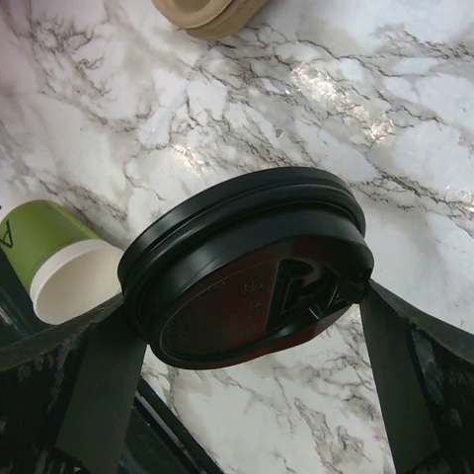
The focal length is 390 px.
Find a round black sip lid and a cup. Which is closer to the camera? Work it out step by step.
Round black sip lid: at (244, 272), depth: about 10.8 cm
Cup: at (64, 264), depth: about 30.5 cm
Comparison: 10.8 < 30.5
Closer: round black sip lid
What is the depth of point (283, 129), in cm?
31.3
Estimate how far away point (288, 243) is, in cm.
10.2
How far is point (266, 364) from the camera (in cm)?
34.0
